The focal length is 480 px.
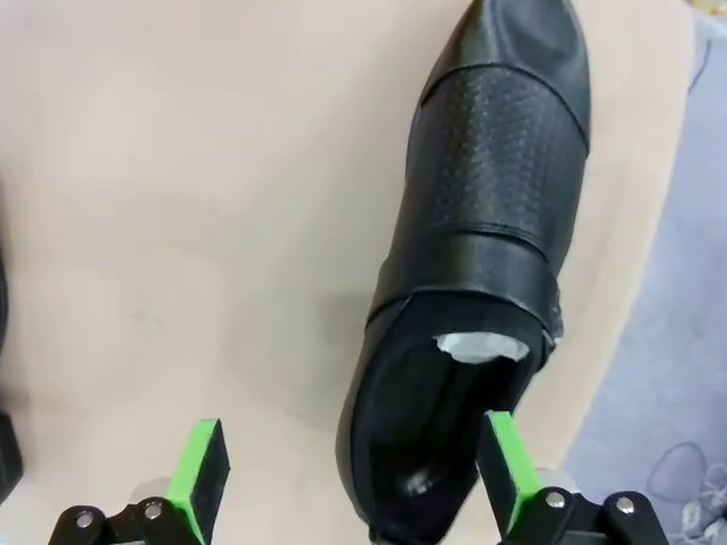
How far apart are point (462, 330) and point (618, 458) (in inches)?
58.12

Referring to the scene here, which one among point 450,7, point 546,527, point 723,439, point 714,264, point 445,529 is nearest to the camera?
point 546,527

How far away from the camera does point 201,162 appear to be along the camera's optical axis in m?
0.240

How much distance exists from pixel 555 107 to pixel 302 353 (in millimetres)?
184

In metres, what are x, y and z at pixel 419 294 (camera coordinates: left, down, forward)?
(-0.019, 0.008, 0.163)

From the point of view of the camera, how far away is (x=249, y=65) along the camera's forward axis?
227 millimetres

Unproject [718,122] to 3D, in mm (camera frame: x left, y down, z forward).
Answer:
(-990, -425, 1019)

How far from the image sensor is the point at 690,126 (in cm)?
103.0

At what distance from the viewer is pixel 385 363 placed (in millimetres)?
166

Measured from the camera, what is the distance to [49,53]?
224 mm

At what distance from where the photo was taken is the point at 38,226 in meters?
0.251

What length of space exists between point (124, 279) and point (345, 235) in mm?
134

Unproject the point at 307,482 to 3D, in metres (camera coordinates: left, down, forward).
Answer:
(0.036, 0.137, 0.290)

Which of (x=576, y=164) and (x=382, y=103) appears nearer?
(x=576, y=164)

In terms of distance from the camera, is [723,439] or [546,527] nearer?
[546,527]

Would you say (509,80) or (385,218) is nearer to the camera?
(509,80)

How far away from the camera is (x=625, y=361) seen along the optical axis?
47.08 inches

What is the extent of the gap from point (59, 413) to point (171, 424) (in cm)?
9.5

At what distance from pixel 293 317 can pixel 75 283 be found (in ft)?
0.465

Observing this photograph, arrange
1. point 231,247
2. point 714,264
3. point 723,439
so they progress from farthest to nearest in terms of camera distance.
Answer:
point 723,439 → point 714,264 → point 231,247

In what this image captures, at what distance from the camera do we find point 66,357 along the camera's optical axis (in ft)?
0.897

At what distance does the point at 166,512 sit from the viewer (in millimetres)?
89

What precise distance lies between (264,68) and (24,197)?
17.5 cm
